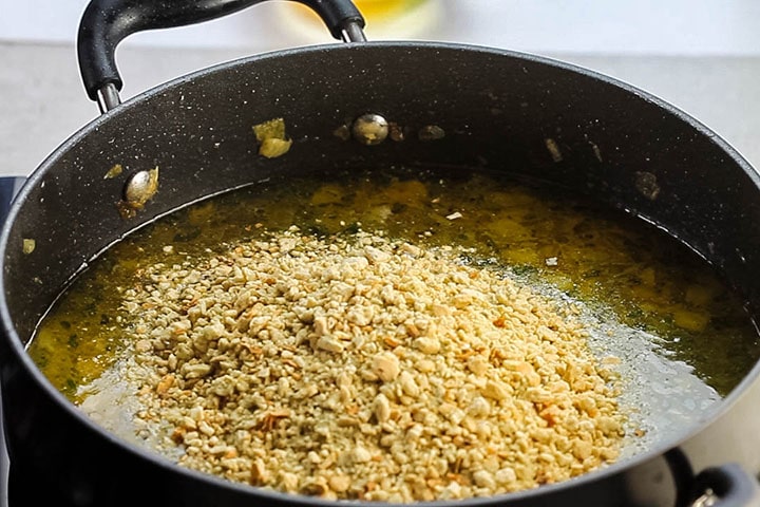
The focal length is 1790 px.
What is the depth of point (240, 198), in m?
0.718
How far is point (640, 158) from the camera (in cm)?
70.3
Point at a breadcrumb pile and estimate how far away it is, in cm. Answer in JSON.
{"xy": [368, 371], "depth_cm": 56.9}
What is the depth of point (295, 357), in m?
0.584
